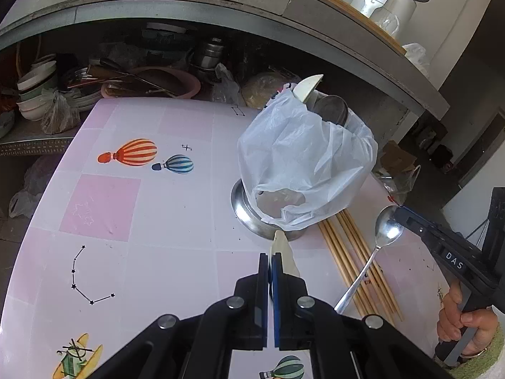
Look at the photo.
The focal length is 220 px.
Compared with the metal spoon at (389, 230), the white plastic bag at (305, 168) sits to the left in the photo.
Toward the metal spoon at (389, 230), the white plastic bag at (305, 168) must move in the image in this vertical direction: down.
